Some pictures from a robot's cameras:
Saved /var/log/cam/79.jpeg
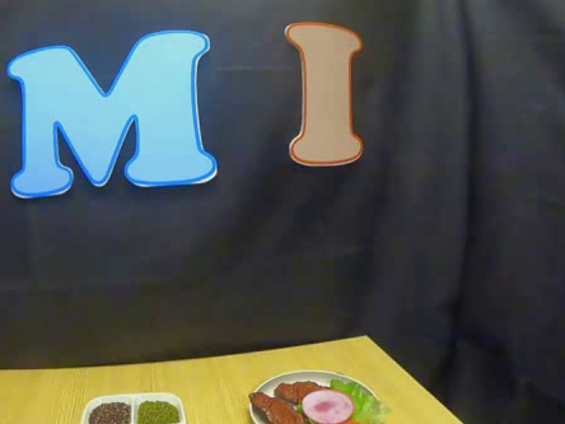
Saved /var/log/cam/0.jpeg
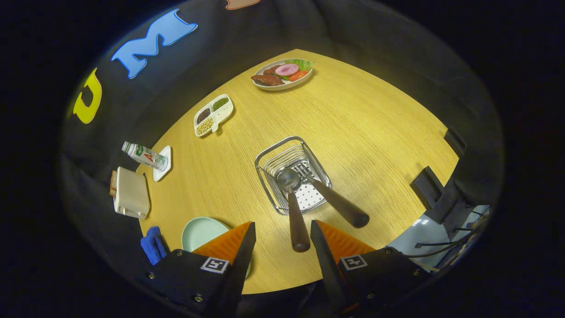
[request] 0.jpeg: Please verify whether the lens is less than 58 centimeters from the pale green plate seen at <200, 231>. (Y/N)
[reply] Y
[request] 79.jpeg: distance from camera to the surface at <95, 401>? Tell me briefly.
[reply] About 54.8 centimeters from the camera.
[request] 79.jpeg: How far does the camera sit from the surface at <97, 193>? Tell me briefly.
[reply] 67.6 centimeters or so.
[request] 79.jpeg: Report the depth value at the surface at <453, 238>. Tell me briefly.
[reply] Estimated at 80.1 centimeters.
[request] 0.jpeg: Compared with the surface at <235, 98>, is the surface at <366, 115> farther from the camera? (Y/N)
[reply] N
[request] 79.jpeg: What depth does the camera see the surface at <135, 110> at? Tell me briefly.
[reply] 68.6 centimeters.
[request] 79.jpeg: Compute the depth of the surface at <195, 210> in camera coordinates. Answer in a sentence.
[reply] Its depth is about 73.4 centimeters.
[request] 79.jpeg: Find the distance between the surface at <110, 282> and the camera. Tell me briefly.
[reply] Maybe 69.3 centimeters.
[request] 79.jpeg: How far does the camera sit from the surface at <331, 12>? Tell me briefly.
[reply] Around 78.2 centimeters.
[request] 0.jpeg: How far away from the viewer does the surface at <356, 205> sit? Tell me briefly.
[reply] Maybe 21.8 centimeters.
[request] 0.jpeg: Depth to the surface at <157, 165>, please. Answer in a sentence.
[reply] The surface at <157, 165> sits about 42.2 centimeters away.
